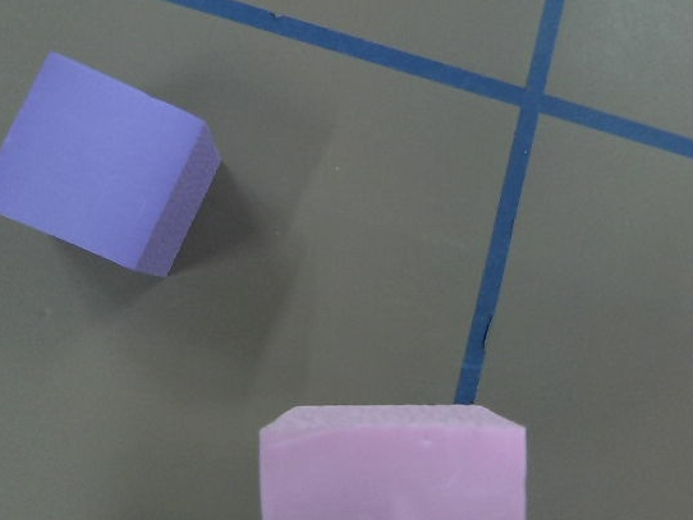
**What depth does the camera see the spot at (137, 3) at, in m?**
0.280 metres.

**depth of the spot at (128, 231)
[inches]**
8.3 inches.

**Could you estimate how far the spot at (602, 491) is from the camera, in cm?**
28.9 centimetres.

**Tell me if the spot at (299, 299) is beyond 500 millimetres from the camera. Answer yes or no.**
No.

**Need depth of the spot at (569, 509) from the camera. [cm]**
28.7 centimetres.

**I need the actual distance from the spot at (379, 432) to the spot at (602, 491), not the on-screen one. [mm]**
218 millimetres.

